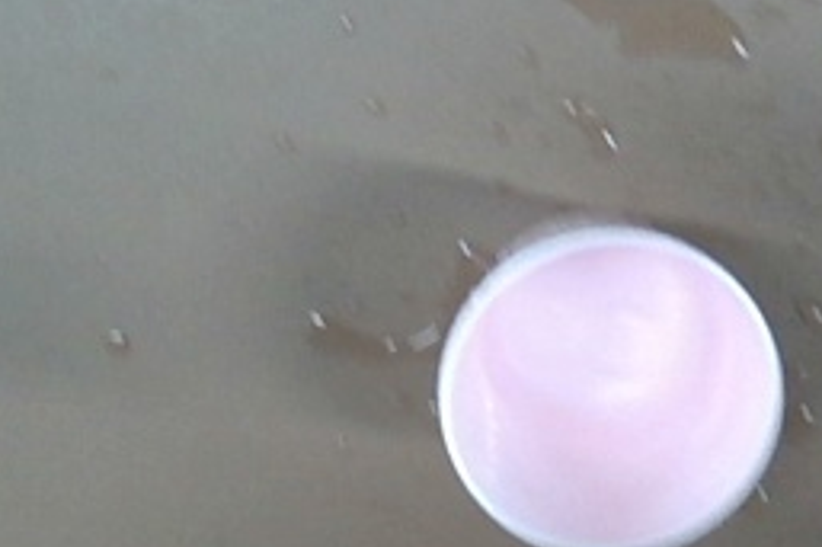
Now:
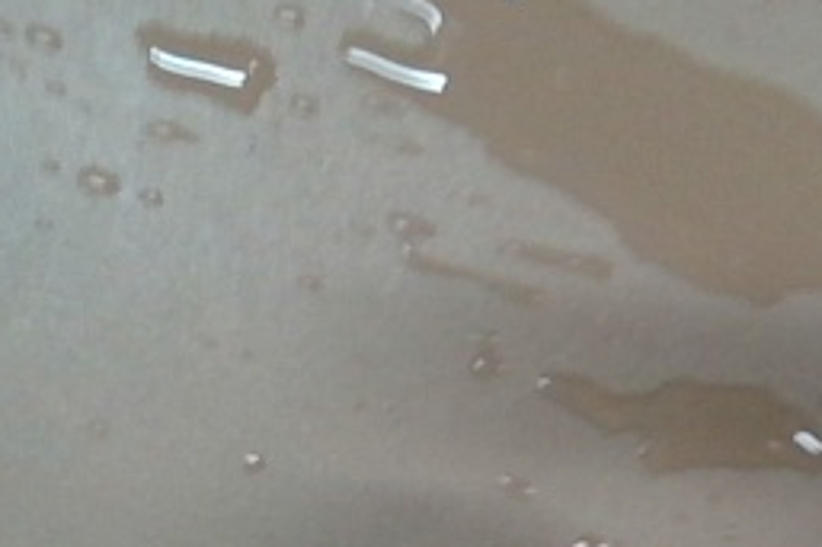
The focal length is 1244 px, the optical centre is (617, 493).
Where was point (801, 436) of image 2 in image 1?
[731, 38]
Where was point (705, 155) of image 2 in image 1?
out of view
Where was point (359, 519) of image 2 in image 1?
[420, 73]
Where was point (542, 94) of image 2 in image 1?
out of view
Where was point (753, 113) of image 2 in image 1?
out of view
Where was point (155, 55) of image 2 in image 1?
out of view
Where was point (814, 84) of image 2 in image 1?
out of view
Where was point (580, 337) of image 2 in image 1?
out of view
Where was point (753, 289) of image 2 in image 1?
out of view
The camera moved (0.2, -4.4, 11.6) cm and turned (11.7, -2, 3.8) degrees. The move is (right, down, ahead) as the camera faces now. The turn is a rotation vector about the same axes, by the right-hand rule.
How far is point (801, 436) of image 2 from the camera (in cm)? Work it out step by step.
In image 1: (731, 38)
Lens distortion: small
Corrected for the turn = (731, 38) rotated by (-11.7, 2, -3.8) degrees = (747, 301)
Disparity in y = 301 − 436 = -135 px
Pixels from centre = 301 − 493 = -192 px
Depth = (focal length × move down − pixels from centre × move ahead) / disparity = (1244 × (-4.4) − (-192) × 11.6) / (-135) = (-5473.6 − (-2227.2)) / (-135) = -3246.4 / (-135) = 24.0 cm
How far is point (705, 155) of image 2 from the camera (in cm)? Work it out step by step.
In image 1: out of view, so can't triangulate
Depth by eye ≈ 22.0 cm
